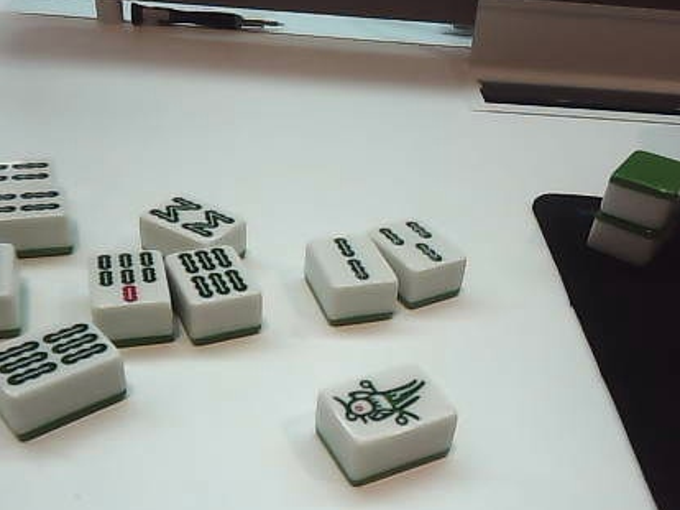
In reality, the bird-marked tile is five centimetres wide.
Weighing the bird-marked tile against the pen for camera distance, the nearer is the bird-marked tile.
